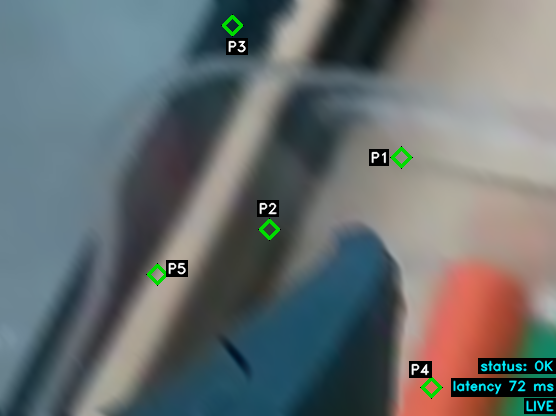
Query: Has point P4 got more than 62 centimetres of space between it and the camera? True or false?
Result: False.
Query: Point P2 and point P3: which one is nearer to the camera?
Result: It looks like point P2 is nearer.
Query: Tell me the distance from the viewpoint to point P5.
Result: I'd estimate 31.0 centimetres.
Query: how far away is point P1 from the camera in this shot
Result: About 31.3 centimetres.
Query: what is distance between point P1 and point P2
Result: Around 5.3 centimetres.
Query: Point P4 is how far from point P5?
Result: Around 10.6 centimetres, point to point.
